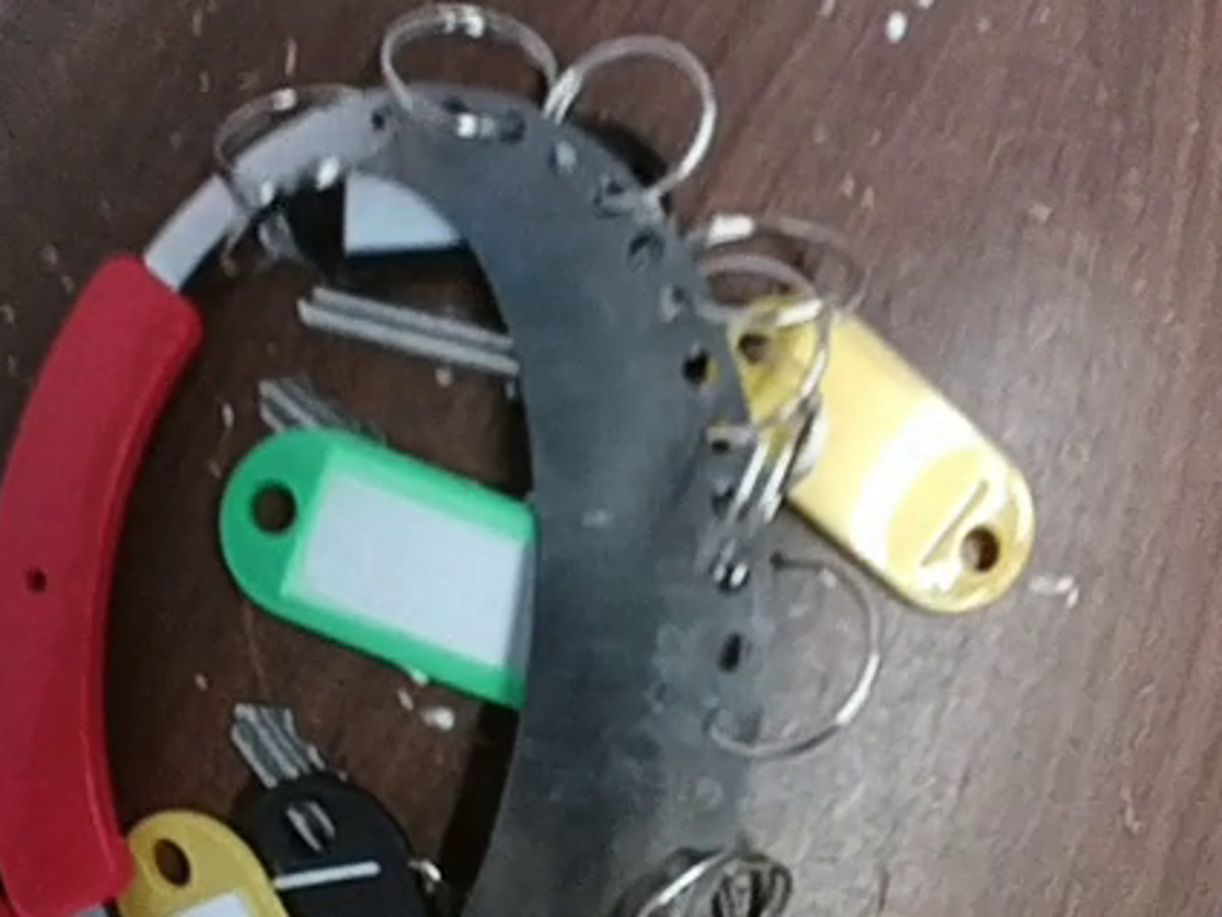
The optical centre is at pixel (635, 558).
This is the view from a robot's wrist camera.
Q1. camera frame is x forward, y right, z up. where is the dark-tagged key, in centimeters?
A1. [10.5, -3.5, -3.3]

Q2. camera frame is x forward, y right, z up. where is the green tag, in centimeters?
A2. [10.6, -3.0, 0.1]

